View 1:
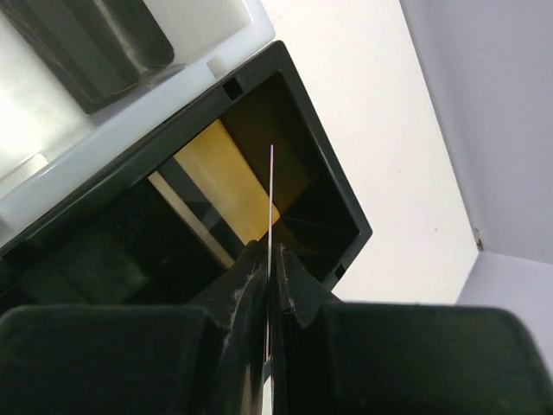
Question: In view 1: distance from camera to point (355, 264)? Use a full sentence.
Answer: The distance between the lens and point (355, 264) is 326 millimetres.

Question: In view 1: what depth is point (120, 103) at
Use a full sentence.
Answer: In camera coordinates, point (120, 103) has a depth of 144 millimetres.

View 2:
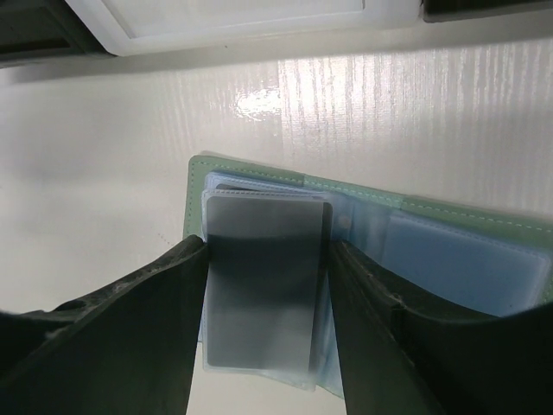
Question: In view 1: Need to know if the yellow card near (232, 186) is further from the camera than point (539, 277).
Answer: no

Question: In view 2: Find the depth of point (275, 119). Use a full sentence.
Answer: From where the picture was taken, point (275, 119) is about 152 millimetres away.

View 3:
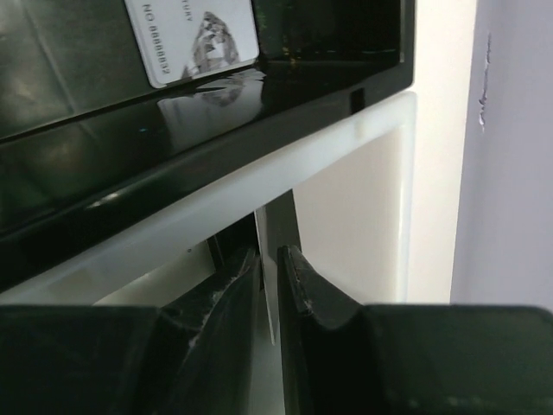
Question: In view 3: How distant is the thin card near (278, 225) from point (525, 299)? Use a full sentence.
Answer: In the real scene, point (525, 299) and the thin card near (278, 225) are separated by 444 millimetres, point to point.

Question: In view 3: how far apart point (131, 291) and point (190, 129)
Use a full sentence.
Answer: Measured point to point, point (131, 291) and point (190, 129) are 98 millimetres apart.

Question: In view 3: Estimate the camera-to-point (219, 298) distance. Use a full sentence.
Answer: Measured from the camera, point (219, 298) is 80 millimetres away.

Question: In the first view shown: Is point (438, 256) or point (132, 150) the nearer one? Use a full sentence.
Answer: Of point (438, 256) and point (132, 150), the shallower in depth is point (132, 150).

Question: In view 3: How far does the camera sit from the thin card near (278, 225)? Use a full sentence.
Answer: Along the camera's viewing axis, the thin card near (278, 225) is 186 millimetres out.

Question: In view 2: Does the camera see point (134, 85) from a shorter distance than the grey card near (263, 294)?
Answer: no

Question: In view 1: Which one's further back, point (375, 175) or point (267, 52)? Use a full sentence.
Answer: Of point (375, 175) and point (267, 52), the more distant from the viewpoint is point (375, 175).

